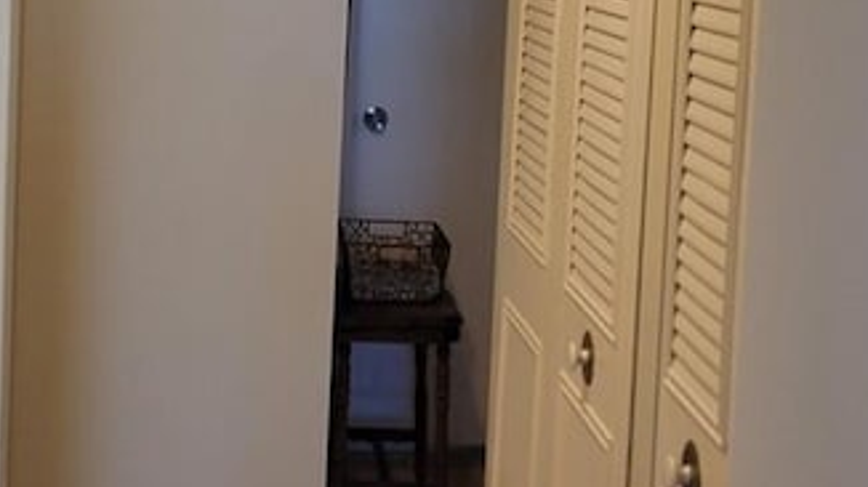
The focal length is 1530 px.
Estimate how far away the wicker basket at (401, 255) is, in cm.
394.3
